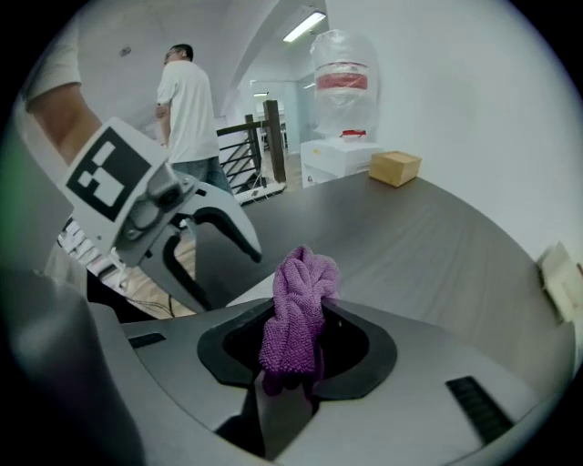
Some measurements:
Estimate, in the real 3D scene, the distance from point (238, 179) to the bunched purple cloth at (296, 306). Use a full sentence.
The segment joining point (238, 179) and the bunched purple cloth at (296, 306) has a length of 108.6 inches.
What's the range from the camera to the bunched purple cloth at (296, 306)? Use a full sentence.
The camera's distance to the bunched purple cloth at (296, 306) comes out to 3.4 inches.
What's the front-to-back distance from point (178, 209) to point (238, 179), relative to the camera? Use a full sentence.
The depth offset of point (238, 179) relative to point (178, 209) is 90.4 inches.
